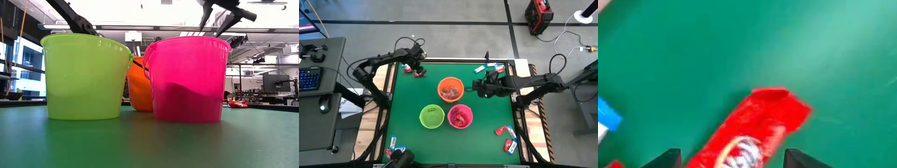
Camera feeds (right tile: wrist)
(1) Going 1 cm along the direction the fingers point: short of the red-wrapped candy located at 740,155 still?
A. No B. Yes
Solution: B.
